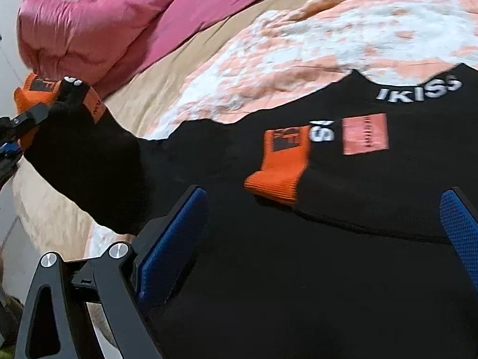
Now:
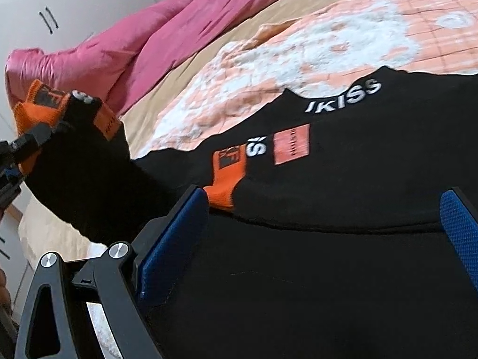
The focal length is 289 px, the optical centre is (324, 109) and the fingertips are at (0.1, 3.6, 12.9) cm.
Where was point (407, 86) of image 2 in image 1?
out of view
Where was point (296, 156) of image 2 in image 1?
[372, 148]
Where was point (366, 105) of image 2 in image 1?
[447, 102]
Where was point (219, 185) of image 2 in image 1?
[273, 172]
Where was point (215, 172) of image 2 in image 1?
[266, 155]
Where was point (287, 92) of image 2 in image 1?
[355, 74]
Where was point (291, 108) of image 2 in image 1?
[360, 93]
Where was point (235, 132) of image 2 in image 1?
[289, 110]
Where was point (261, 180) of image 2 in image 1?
[327, 171]
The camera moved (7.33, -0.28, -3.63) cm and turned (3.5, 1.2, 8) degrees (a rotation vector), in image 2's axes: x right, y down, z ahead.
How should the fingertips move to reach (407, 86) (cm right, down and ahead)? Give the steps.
Same point in image 1: out of view, so can't triangulate
Depth by eye ~ 31.2 cm
Right of the camera ~ 9.2 cm
Down from the camera ~ -2.5 cm
Offset = (right, down, depth) - fingertips = (9.2, -2.5, 31.2) - (0.1, 3.6, 12.9) = (9.1, -6.1, 18.3) cm
If I closed now, would that point be between the fingertips? no
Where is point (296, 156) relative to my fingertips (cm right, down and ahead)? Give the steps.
Same point in image 1: (372, 148)
Lens distortion: small
Without the rotation = (372, 148) rotated by (-3.5, -1.2, -8) degrees = (372, 159)
Parallax in x = 372 - 296 = 76 px
Pixels from centre = 372 - 324 = 48 px
Depth = (focal length * move right - pixels from centre * move ahead) / parallax = (289 * 7.33 - 48 * (-3.63)) / 76 = (2118.37 - (-174.24)) / 76 = 2292.61 / 76 = 30.2 cm
Right of the camera = (x - centre x) * depth / focal length = (296 - 324) * 30.2 / 289 = -2.9 cm
Down from the camera = (y - centre y) * depth / focal length = (156 - 109) * 30.2 / 289 = 4.9 cm
Offset = (right, down, depth) - fingertips = (-2.9, 4.9, 30.2) - (0.1, 3.6, 12.9) = (-3.0, 1.3, 17.3) cm
If I closed now, would that point be between the fingertips? no
